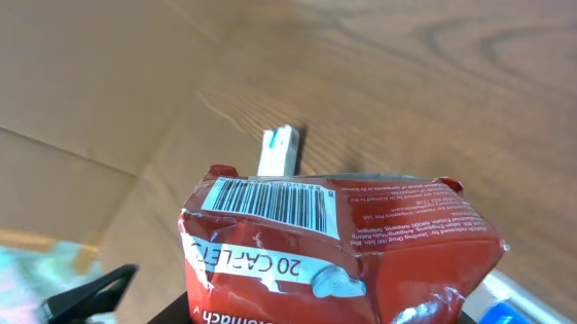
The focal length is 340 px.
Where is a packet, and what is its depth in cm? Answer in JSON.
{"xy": [336, 263], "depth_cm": 6.6}
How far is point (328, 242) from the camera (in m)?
0.069
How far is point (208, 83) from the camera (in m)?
0.765
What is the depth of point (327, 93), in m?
0.511
